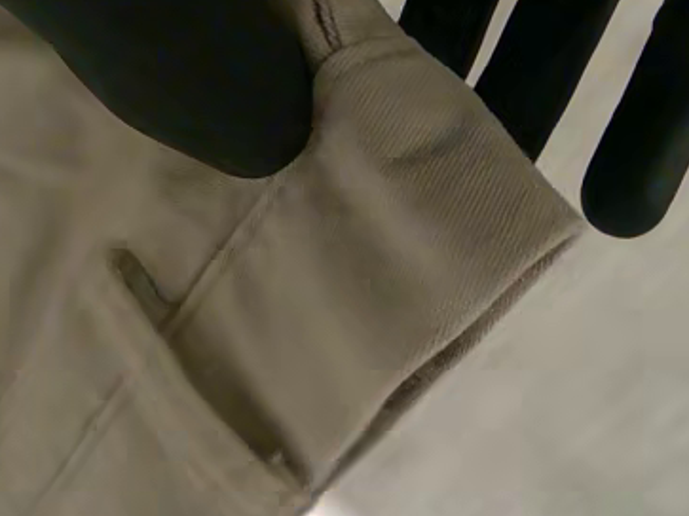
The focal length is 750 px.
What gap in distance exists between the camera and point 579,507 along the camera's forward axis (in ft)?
1.92

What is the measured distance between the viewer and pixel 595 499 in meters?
0.58

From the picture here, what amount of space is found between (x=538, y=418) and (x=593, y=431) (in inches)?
1.71

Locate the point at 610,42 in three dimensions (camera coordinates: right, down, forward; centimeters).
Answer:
(21.4, -17.4, 58.1)

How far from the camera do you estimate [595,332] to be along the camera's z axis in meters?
0.58

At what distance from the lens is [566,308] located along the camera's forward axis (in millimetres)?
590

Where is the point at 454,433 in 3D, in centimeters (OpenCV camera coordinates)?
(9.1, 14.3, 61.6)

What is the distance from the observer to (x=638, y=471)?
0.57 metres

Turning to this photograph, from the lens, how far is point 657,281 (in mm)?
569

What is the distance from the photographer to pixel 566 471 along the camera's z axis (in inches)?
23.21

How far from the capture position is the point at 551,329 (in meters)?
0.59

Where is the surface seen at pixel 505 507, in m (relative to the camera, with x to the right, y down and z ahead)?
(0.130, 0.200, 0.604)

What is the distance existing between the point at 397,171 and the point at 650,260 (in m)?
0.54

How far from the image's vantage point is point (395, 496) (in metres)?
0.63
